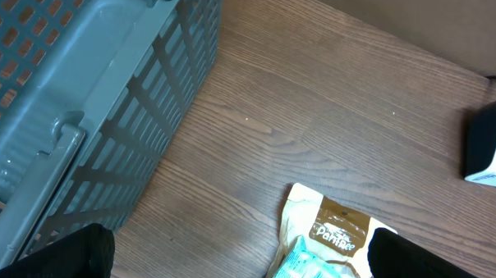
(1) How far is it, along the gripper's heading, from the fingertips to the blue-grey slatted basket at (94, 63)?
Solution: ~14.3 inches.
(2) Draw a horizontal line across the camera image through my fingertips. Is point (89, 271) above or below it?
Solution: Below.
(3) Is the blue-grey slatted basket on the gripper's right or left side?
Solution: Left.
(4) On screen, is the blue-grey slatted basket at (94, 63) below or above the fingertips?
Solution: Above.
